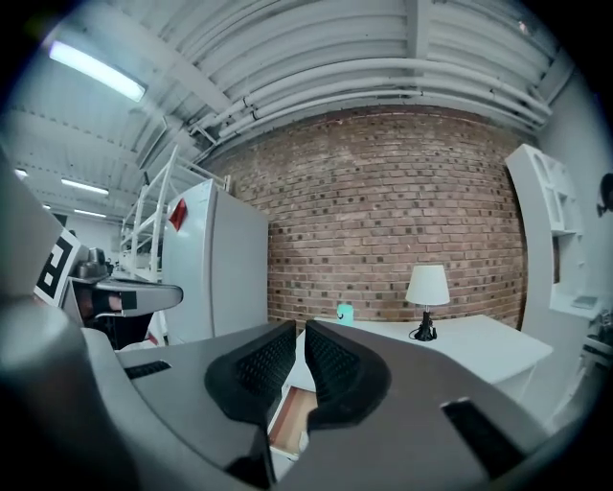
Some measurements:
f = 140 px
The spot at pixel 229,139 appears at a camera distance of 1306 millimetres.
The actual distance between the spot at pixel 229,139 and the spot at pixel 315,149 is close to 1067 millimetres.
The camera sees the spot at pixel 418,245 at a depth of 775 millimetres.
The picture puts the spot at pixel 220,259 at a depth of 634 millimetres.
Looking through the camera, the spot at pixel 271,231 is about 1114 millimetres away.
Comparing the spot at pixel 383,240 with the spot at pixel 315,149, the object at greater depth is the spot at pixel 315,149.
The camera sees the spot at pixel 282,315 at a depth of 1021 millimetres.
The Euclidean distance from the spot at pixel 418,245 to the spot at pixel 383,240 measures 228 millimetres.
